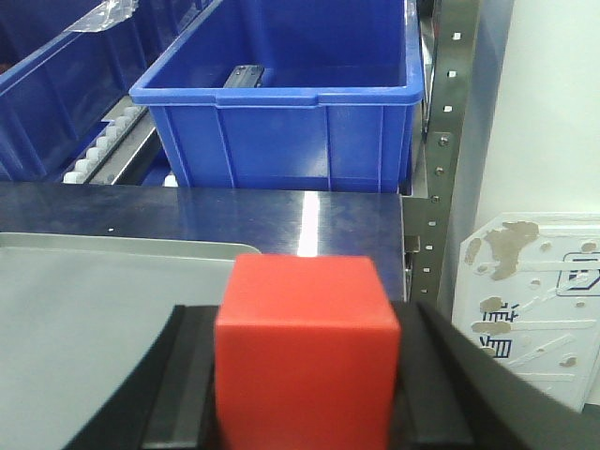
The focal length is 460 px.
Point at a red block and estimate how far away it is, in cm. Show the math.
Pixel: (307, 328)
Endpoints: (216, 352), (397, 352)
Size in the image = 397 − 216 = 181 px
True size ≈ 3.2 cm
Distance from the camera = focal length × true size ÷ size in the image = 460 × 3.2 ÷ 181 = 8.1 cm
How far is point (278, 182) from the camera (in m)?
0.627
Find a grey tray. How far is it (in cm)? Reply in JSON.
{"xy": [86, 300], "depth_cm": 45.0}
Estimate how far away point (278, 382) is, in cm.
8.2
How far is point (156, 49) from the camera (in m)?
1.071
